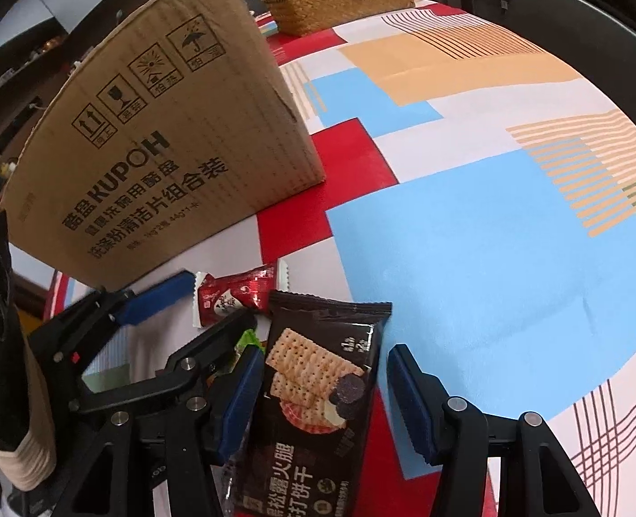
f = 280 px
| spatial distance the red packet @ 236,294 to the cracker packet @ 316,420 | 3.1 in |
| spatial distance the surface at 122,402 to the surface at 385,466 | 4.6 in |
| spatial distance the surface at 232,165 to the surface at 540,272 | 7.1 in |
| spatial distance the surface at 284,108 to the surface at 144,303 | 5.4 in |
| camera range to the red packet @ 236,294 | 5.7 in |
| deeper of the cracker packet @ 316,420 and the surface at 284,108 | the surface at 284,108 |
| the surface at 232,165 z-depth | 5.8 in |
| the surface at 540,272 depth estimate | 4.4 in |
